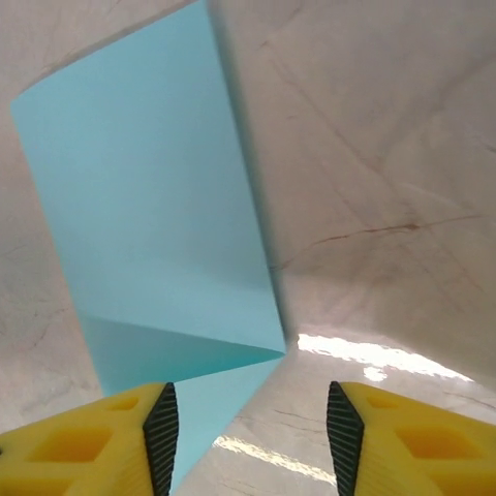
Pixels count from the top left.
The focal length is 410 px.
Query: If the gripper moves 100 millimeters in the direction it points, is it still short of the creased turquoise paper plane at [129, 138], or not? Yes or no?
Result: no
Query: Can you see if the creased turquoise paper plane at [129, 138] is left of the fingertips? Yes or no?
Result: yes
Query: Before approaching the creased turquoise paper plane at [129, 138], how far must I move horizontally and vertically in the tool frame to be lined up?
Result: left: 40 millimeters; up: 46 millimeters
